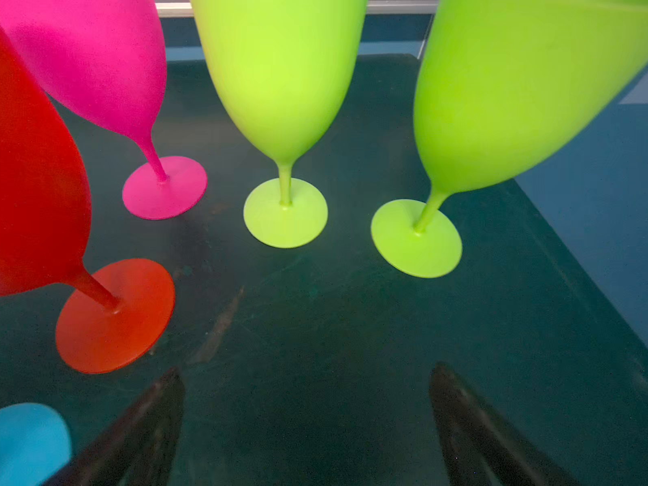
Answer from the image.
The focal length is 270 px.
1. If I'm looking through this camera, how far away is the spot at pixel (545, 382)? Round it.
Close to 19 cm.
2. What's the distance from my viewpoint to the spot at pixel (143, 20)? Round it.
The depth is 13 cm.
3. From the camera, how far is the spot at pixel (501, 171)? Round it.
It's roughly 14 cm from the lens.
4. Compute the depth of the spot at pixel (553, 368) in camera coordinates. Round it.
It's roughly 20 cm from the lens.
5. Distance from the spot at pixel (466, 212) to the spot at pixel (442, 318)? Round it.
The distance is about 11 cm.
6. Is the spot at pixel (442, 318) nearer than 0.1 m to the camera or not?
no
